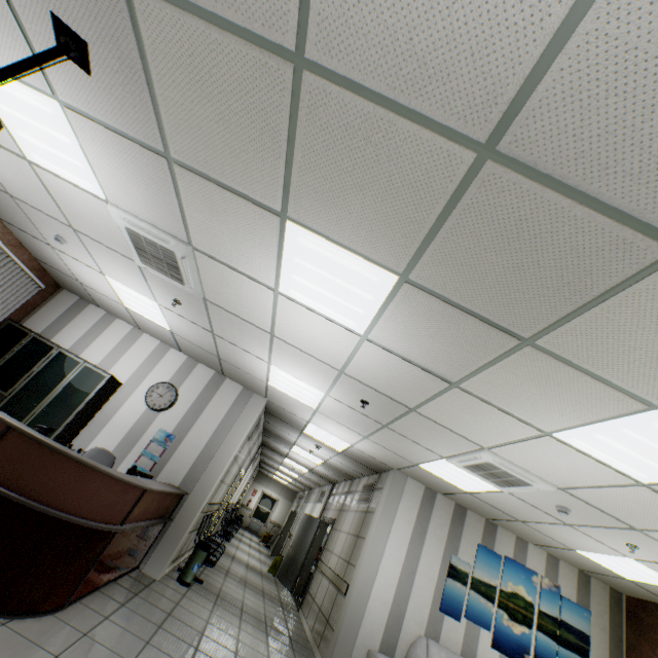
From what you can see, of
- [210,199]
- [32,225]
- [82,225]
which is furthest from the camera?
[32,225]

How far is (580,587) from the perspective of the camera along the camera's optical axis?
6.32m

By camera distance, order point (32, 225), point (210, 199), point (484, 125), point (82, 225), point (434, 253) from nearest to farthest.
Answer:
point (484, 125)
point (434, 253)
point (210, 199)
point (82, 225)
point (32, 225)

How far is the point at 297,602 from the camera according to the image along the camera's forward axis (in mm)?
8773

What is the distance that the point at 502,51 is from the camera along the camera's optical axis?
1.26 metres

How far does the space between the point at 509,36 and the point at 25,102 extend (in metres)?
3.65

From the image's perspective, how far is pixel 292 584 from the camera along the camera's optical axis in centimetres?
966

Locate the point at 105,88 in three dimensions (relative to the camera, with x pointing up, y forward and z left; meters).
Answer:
(1.65, 2.26, 1.54)

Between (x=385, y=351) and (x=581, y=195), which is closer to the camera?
(x=581, y=195)

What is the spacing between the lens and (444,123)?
5.03 feet

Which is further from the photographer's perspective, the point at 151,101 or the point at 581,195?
the point at 151,101

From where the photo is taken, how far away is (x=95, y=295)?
6391 millimetres

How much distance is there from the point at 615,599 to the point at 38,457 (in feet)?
31.8

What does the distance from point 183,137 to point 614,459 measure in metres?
4.49

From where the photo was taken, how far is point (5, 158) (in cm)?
367

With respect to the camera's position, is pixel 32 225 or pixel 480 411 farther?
pixel 32 225

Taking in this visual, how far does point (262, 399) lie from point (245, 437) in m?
0.80

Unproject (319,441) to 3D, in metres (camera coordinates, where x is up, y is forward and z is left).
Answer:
(-2.63, 7.68, 0.23)

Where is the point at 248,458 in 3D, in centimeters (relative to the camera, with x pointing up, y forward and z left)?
(-387, 986, 242)

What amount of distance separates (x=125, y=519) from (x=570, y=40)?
4.94 meters

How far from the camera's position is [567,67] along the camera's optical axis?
122 cm

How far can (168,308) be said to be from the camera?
5.19m

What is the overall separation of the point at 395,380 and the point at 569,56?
2.97m
